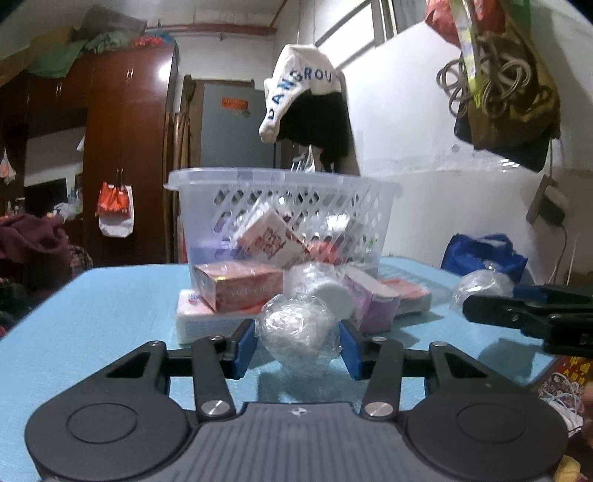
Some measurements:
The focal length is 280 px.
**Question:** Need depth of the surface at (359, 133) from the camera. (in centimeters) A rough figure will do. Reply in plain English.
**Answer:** From the lens, the surface at (359, 133) is about 129 cm away.

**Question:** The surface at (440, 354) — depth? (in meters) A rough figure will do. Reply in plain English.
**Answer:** The distance between the lens and the surface at (440, 354) is 0.09 m.

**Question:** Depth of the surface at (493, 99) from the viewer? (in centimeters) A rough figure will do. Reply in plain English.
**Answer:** From the viewpoint of this photo, the surface at (493, 99) is 39 cm away.

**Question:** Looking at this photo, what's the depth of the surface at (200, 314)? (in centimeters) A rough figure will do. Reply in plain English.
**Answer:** Seen from the camera, the surface at (200, 314) lies at a depth of 18 cm.

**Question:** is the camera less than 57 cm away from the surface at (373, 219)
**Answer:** yes

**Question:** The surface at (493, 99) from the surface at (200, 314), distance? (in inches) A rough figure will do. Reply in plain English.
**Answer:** Between the surface at (493, 99) and the surface at (200, 314), the distance is 25 in.

